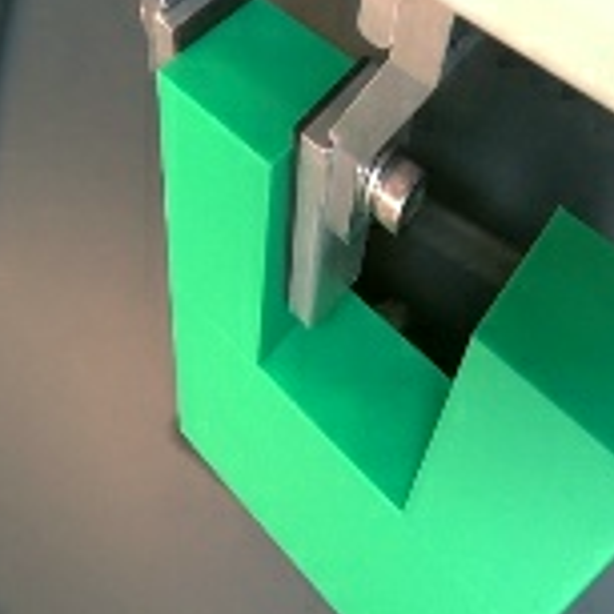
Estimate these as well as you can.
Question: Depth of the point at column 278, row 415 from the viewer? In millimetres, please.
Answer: 147 mm

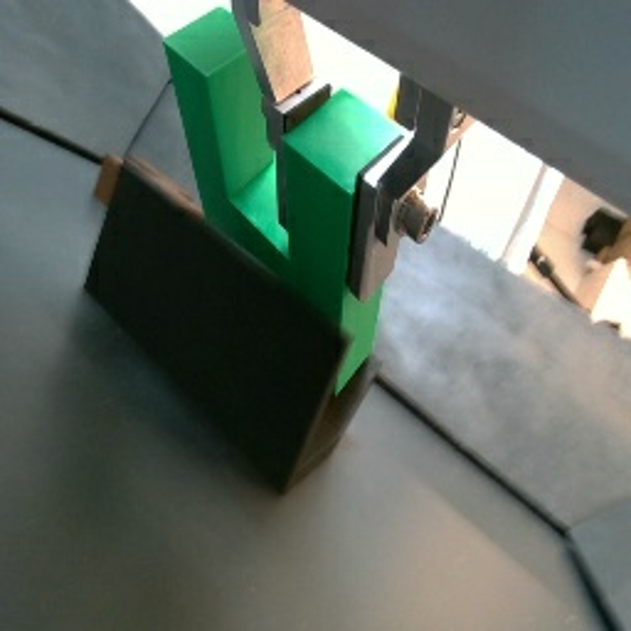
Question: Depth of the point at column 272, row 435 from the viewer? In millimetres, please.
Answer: 139 mm

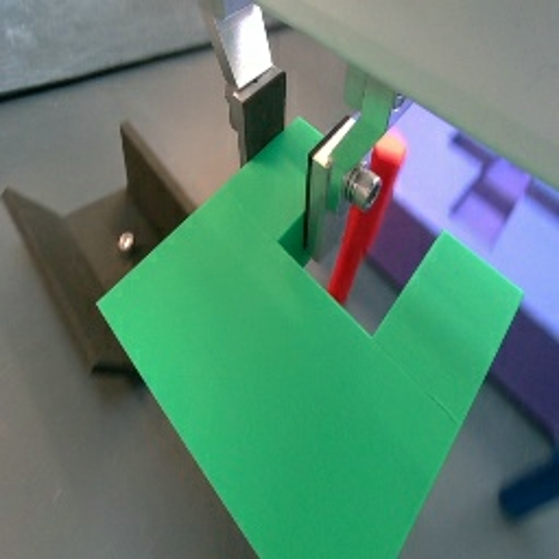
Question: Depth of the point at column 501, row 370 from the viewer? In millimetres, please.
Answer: 232 mm

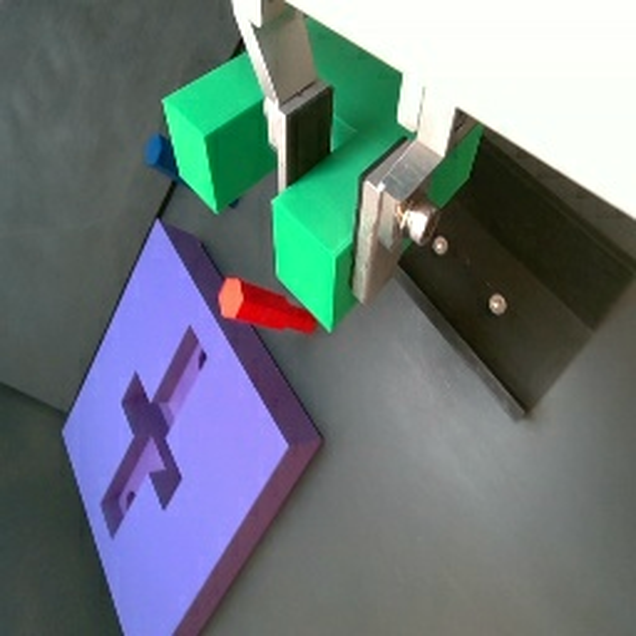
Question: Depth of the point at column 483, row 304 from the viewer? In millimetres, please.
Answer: 266 mm

